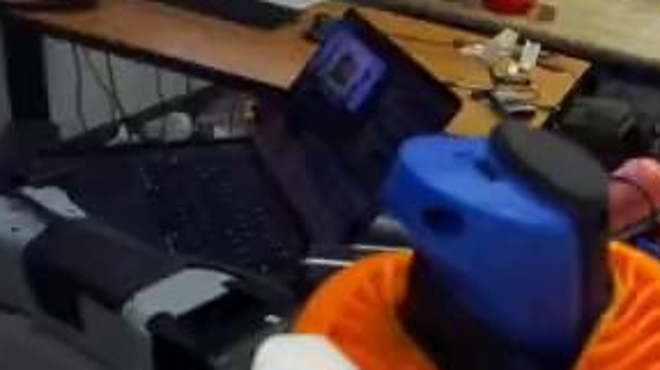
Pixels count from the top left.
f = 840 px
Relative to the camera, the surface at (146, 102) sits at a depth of 338cm.
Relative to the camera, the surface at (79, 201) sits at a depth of 101cm.
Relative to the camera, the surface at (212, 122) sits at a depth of 343cm.
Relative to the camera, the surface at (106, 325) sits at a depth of 46cm.
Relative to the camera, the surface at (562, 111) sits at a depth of 179cm.
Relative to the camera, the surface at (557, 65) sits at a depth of 195cm.
